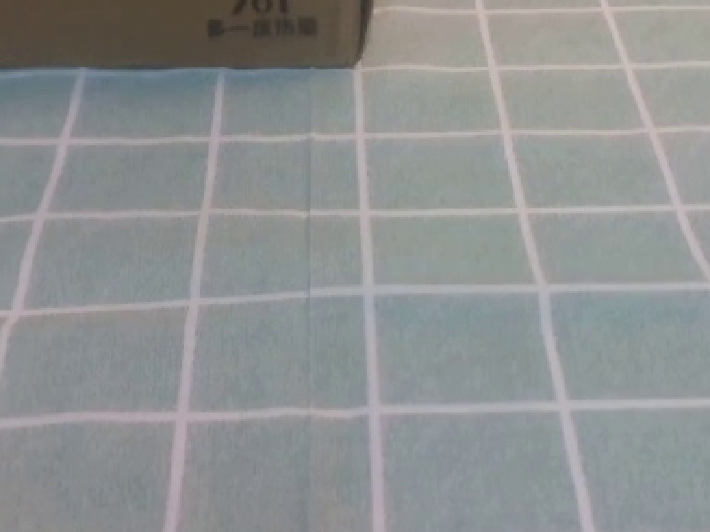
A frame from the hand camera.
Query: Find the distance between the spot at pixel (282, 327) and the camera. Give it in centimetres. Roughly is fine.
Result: Close to 31 centimetres.
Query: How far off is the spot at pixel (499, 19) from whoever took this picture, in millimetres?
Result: The camera is 435 millimetres from the spot at pixel (499, 19).
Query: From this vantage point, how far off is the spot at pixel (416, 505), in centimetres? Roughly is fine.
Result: 27 centimetres, roughly.
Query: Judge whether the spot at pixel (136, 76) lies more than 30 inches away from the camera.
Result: nope
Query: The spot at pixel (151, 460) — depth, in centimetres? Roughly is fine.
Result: The camera is 28 centimetres from the spot at pixel (151, 460).
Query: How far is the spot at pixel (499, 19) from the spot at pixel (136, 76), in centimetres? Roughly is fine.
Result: Just about 14 centimetres.
